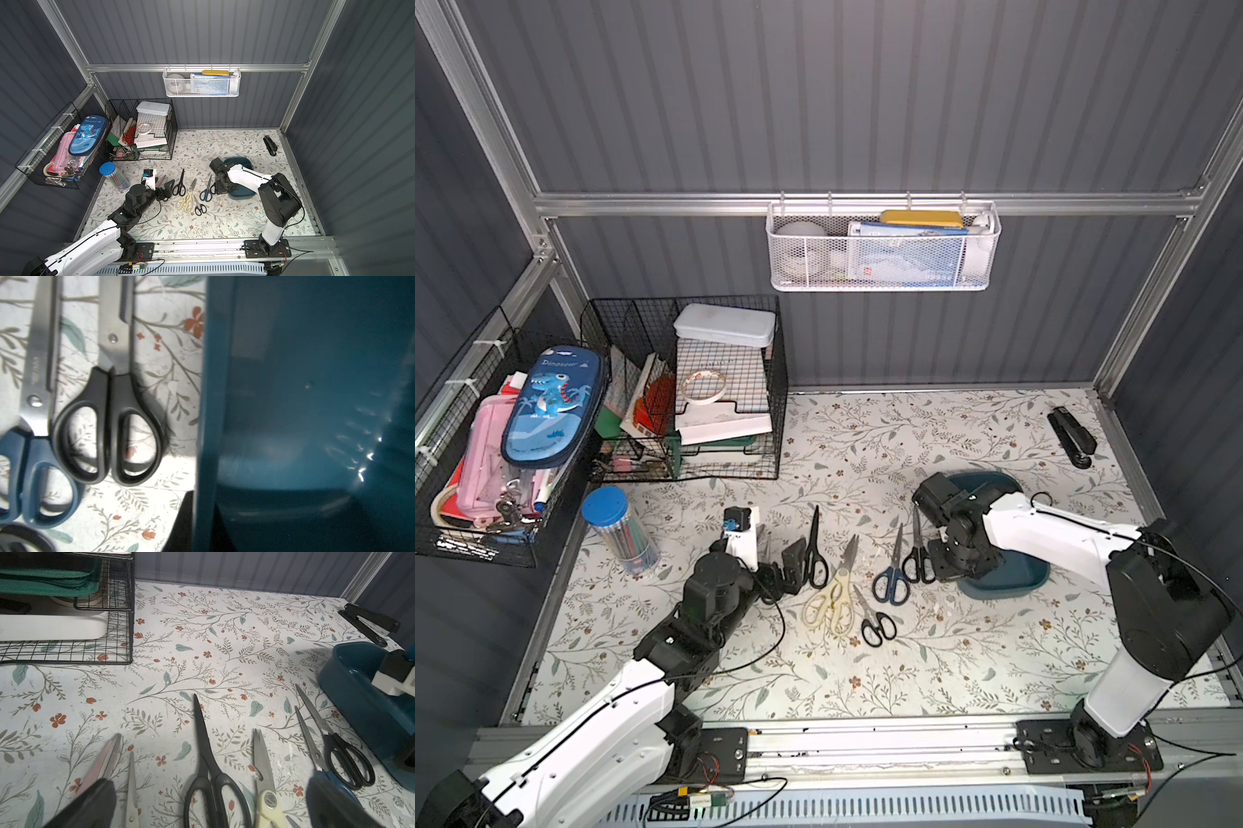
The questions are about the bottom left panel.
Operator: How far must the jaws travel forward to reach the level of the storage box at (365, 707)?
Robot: Approximately 19.3 cm.
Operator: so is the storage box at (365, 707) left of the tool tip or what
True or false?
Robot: False.
